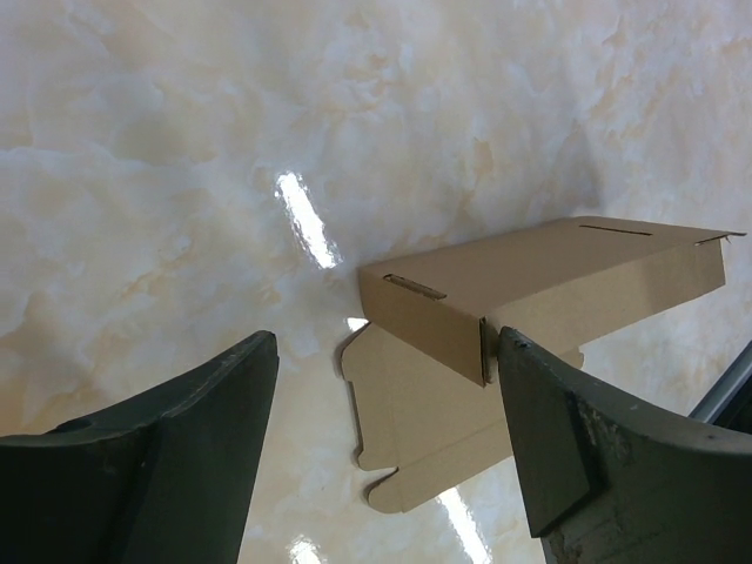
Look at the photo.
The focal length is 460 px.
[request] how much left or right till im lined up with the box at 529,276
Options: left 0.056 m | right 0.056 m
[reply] right 0.056 m
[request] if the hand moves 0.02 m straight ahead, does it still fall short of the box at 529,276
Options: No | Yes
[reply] Yes
